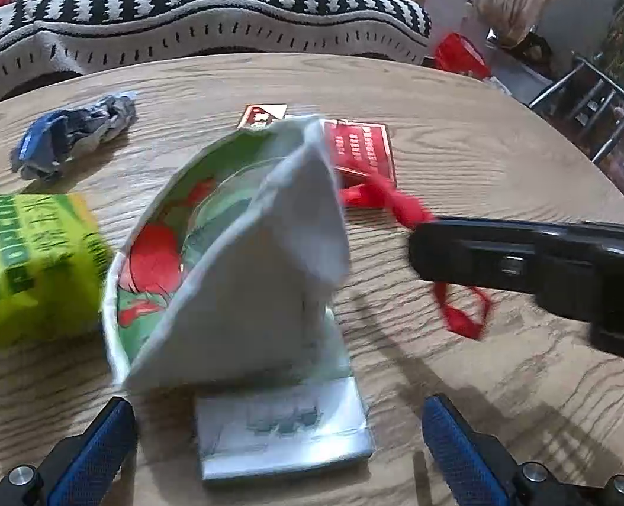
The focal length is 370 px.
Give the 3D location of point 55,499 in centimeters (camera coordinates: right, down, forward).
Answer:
(-5.5, 5.2, 5.0)

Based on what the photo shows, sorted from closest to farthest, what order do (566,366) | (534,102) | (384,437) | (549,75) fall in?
1. (384,437)
2. (566,366)
3. (534,102)
4. (549,75)

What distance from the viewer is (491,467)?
0.070 m

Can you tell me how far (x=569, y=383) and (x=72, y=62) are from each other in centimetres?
84.5

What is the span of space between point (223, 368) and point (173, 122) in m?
0.198

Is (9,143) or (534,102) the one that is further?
(534,102)

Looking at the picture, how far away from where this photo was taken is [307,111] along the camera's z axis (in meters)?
0.276

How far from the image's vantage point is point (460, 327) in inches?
4.61

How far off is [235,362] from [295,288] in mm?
28

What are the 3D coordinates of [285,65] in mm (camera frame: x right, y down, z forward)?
(-23, -198, 346)

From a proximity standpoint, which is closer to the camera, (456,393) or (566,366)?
(456,393)

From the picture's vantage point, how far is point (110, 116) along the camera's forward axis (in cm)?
19.6

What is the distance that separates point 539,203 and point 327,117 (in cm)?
19.7

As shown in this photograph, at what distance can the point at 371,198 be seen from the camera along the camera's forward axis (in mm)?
131

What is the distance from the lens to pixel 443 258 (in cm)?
10.5

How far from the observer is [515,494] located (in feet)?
0.196

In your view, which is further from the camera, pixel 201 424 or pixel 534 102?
pixel 534 102

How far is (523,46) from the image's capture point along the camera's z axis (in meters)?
1.970

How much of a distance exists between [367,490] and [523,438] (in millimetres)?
81

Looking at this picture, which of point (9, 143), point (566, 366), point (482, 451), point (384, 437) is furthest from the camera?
point (9, 143)

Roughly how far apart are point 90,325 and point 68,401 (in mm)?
31

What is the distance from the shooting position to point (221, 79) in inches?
11.65

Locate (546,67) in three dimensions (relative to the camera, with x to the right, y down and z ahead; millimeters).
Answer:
(1700, -1373, 1955)
